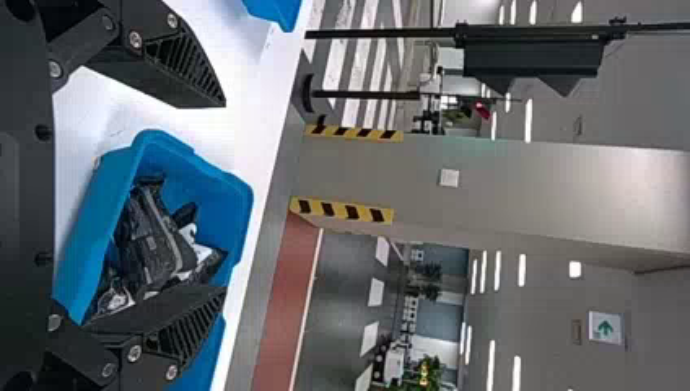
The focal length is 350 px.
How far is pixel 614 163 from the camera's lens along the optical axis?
2316 mm

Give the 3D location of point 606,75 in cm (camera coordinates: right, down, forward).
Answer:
(270.1, -125.0, 370.0)

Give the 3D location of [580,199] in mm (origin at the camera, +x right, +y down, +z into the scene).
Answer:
(1497, 36, 2288)

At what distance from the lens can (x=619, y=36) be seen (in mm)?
1766

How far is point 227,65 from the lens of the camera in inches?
22.95

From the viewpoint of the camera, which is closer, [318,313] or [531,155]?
[531,155]

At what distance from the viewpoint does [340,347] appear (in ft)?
16.299

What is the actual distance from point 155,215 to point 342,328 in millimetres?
4898

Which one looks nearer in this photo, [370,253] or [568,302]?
[568,302]

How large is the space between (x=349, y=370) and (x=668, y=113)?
16.867 ft

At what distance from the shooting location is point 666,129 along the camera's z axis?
261.9 cm

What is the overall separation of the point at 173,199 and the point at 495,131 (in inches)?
370.28

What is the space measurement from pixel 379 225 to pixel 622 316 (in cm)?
213.2

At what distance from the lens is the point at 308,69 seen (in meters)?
2.814

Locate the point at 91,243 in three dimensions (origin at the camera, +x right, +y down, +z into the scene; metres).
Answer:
(-0.234, 0.045, 0.317)

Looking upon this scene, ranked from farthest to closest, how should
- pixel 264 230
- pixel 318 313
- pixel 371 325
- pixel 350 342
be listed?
pixel 371 325 > pixel 350 342 > pixel 318 313 > pixel 264 230

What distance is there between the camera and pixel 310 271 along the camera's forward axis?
3403mm

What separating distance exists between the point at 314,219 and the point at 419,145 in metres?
1.014

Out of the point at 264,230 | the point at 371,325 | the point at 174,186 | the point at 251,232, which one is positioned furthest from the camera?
the point at 371,325

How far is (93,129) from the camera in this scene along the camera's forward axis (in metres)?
0.372

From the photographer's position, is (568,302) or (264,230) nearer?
(264,230)

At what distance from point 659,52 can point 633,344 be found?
2.331m

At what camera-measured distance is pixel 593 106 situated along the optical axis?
3.922 meters
